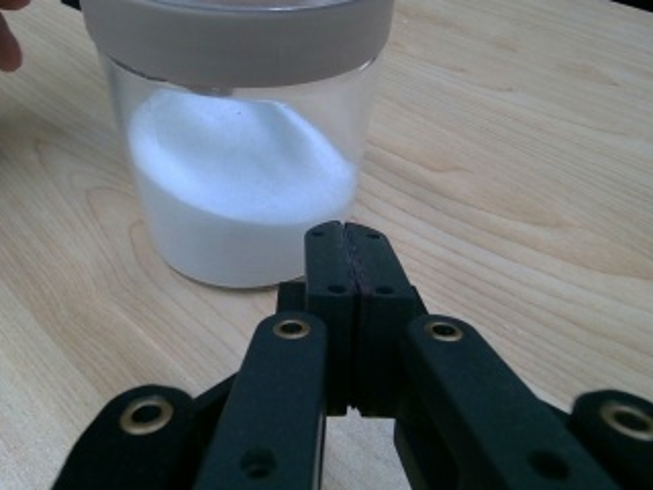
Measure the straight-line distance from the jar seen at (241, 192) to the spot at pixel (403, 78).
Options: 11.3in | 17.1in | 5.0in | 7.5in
7.5in
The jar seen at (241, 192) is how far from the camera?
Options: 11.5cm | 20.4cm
11.5cm
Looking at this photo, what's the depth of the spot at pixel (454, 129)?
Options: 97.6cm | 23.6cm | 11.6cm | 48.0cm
23.6cm
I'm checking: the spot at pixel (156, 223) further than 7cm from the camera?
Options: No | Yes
Yes
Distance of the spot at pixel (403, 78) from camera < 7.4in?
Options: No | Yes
No
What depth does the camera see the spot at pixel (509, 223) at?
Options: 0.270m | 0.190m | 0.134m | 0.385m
0.190m
